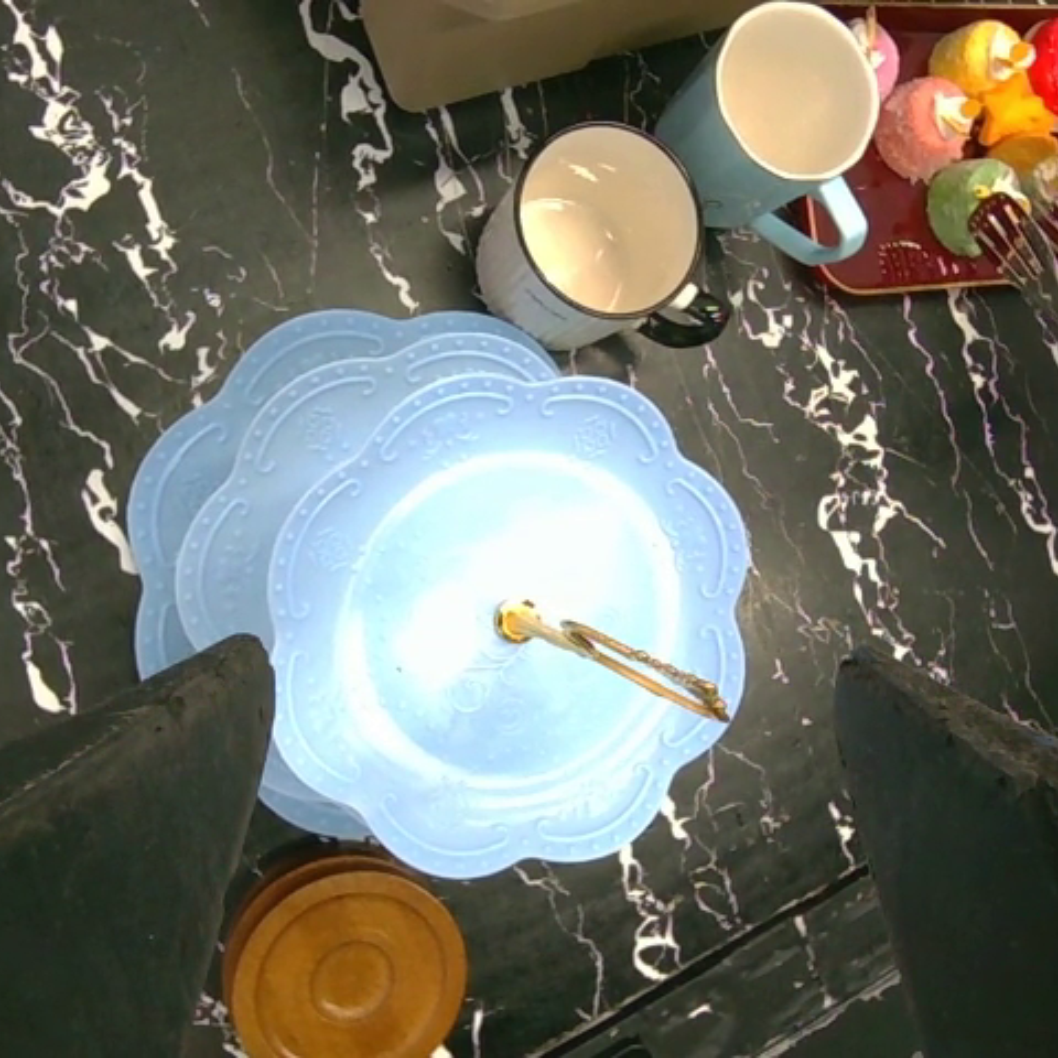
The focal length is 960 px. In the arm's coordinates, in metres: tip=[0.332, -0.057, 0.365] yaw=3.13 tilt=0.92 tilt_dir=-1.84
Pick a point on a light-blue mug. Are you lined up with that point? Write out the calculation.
Light-blue mug: pixel (765, 122)
Spot straight below the gripper: (406, 600)
Gap right in the picture ≈ 0.178 m
Gap up in the picture ≈ 0.208 m
Picture right, in the arm's axes = (cos(yaw), sin(yaw)) = (cos(3.13), sin(3.13)) = (-1.000, 0.012)
Picture up, in the arm's axes = (-sin(yaw), cos(yaw)) = (-0.012, -1.000)
Move = gap right × picture right + gap up × picture up = 0.178 × (-1.000, 0.012) + 0.208 × (-0.012, -1.000) = (-0.180, -0.206) m
New position = tip + move = (0.332, -0.057) + (-0.180, -0.206) = (0.152, -0.263) m
Distance to move = √((-0.180)² + (-0.206)²) = 0.274 m
Lined up (within 0.02 m)? 0.274 ≥ 0.02, so no
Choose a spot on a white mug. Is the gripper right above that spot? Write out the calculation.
White mug: pixel (591, 236)
Spot straight below the gripper: (406, 600)
Gap right in the picture ≈ 0.099 m
Gap up in the picture ≈ 0.152 m
Picture right, in the arm's axes = (cos(yaw), sin(yaw)) = (cos(3.13), sin(3.13)) = (-1.000, 0.012)
Picture up, in the arm's axes = (-sin(yaw), cos(yaw)) = (-0.012, -1.000)
Move = gap right × picture right + gap up × picture up = 0.099 × (-1.000, 0.012) + 0.152 × (-0.012, -1.000) = (-0.101, -0.151) m
New position = tip + move = (0.332, -0.057) + (-0.101, -0.151) = (0.231, -0.208) m
Distance to move = √((-0.101)² + (-0.151)²) = 0.182 m
Lined up (within 0.02 m)? 0.182 ≥ 0.02, so no
